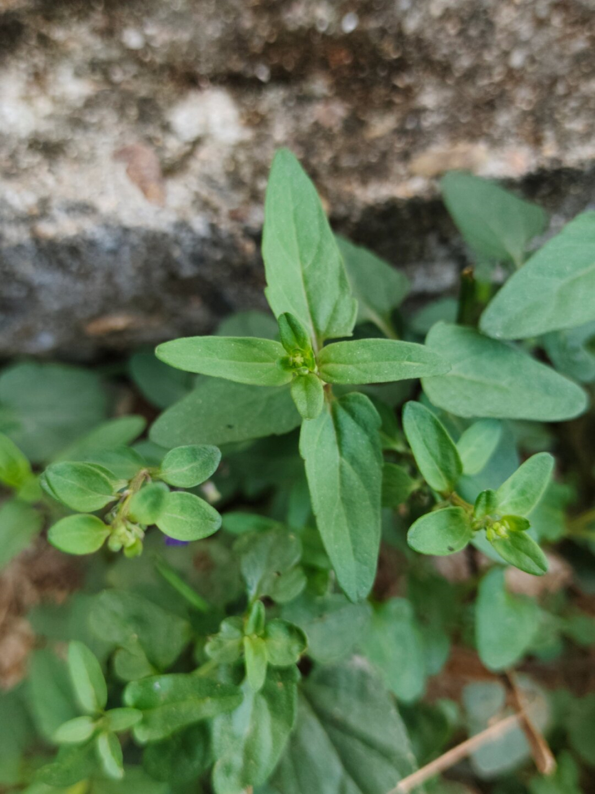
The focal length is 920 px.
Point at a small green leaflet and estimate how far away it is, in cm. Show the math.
Location: (346, 487)
Endpoints: (339, 399), (356, 600)
Size in the image = √((356 - 339)² + (600 - 399)²) = 202 px
Real size ≈ 3.0 cm
Distance = focal length · real size / size in the image = 920 · 3.0 / 202 = 13.7 cm
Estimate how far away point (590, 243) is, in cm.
14.5
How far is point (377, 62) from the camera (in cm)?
16.3
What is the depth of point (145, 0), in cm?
15.6
